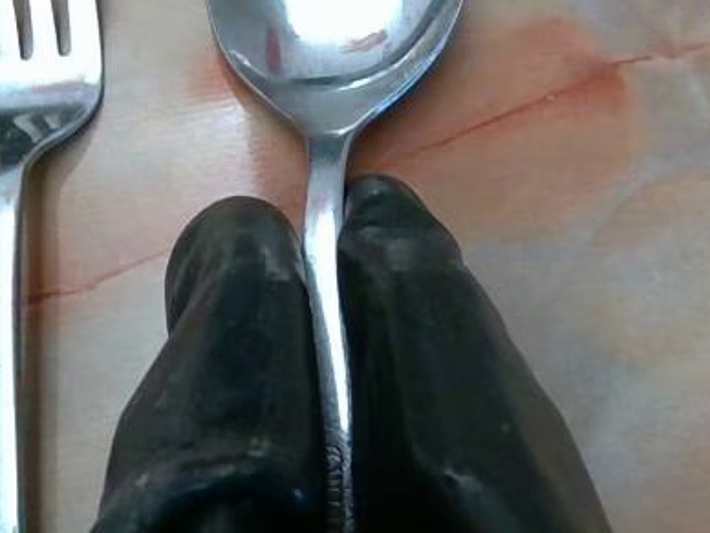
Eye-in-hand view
Operator: How far is the spot at (476,63) from where the picture was taken (millimeters)? Roughly is fine.
Robot: In camera coordinates, the spot at (476,63) has a depth of 117 mm.
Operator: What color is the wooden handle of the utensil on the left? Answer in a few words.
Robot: It's shiny silver metal, not wood.
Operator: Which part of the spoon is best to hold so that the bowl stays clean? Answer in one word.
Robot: Handle
Operator: Range to the fork @ (10,163) (millimeters)? Roughly is fine.
Robot: From where the picture was taken, the fork @ (10,163) is about 103 mm away.
Operator: What distance is there between the spot at (668,149) and the fork @ (10,163) (millimeters)? Roughly is fine.
Robot: The distance from the spot at (668,149) to the fork @ (10,163) is 98 mm.
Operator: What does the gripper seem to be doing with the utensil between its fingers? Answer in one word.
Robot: Grasping
Operator: what is distance between the spot at (13,195) and the spot at (707,171)
(in millimeters) Roughly is fine.
Robot: Measured point to point, the spot at (13,195) and the spot at (707,171) are 102 mm apart.
